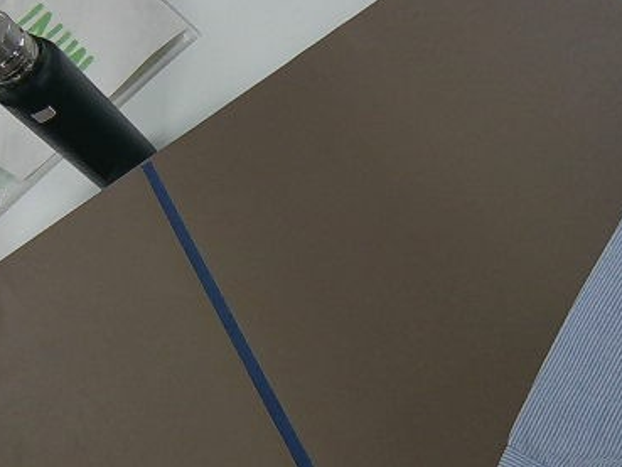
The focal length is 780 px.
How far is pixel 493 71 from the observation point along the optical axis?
2.039ft

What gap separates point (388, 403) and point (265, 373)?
0.097 metres

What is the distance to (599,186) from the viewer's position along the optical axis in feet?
1.805

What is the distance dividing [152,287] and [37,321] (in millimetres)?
108

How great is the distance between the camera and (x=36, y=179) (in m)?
0.872

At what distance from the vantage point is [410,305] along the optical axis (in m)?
0.558

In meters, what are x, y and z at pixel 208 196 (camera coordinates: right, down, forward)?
(-0.086, -0.031, 0.660)

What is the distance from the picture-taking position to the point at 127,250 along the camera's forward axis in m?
0.664

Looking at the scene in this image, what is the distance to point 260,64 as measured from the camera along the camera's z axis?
84.6cm

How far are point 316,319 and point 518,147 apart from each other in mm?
198

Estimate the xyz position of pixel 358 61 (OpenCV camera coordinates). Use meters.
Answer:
(0.040, -0.146, 0.670)

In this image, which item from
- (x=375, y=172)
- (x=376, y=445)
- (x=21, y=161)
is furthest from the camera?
(x=21, y=161)

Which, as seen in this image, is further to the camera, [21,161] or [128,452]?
[21,161]

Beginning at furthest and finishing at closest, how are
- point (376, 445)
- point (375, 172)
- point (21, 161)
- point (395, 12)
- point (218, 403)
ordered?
point (21, 161), point (395, 12), point (375, 172), point (218, 403), point (376, 445)

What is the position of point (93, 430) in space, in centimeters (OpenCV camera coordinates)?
(-16.6, 15.1, 60.1)

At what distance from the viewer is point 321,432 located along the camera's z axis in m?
0.541

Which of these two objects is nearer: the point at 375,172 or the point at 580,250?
the point at 580,250

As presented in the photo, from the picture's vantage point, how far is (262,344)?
0.584 metres

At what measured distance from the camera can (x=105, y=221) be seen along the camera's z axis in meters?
0.685

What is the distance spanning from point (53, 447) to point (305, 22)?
50.1 centimetres

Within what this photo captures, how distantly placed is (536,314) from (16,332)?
426 mm

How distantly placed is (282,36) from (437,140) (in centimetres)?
31.0

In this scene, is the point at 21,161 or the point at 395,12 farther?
the point at 21,161
